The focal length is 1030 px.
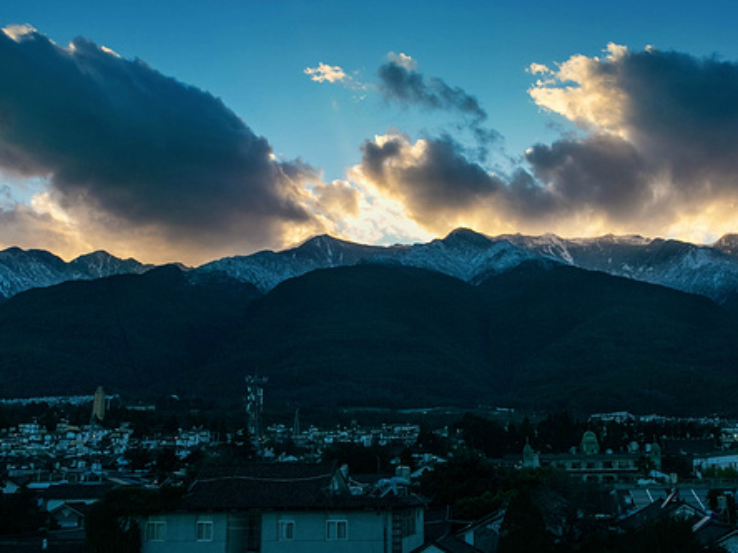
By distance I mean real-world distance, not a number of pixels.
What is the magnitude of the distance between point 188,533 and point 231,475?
3100mm

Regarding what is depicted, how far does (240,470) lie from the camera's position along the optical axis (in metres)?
45.8

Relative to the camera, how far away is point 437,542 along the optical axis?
41.1m

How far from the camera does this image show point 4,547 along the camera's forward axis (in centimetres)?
5039

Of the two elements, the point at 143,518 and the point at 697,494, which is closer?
the point at 143,518

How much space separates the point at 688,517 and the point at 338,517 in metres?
15.3

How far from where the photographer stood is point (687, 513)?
4936 centimetres

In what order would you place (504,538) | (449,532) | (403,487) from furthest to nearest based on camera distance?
1. (403,487)
2. (449,532)
3. (504,538)

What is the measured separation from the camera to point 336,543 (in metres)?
43.0

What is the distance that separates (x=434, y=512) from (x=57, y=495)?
2995 centimetres

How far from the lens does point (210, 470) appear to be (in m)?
46.4

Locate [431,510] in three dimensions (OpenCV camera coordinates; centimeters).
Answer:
(374, 1401, 6120)

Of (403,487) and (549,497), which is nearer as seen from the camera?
(549,497)

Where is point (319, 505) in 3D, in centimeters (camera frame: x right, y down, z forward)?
(-204, 960, 4315)

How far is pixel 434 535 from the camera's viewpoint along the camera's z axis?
159 feet

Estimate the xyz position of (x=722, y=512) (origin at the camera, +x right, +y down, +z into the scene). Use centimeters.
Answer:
(1941, 1298, 5532)

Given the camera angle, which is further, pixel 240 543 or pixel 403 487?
pixel 403 487

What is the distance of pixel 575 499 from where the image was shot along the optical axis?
51.2 meters

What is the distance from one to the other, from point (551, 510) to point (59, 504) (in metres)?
37.7

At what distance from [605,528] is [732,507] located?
10327 mm

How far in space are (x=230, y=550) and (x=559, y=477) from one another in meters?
20.9

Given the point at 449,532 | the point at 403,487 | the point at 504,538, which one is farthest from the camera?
the point at 403,487

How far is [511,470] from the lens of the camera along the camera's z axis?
2776 inches
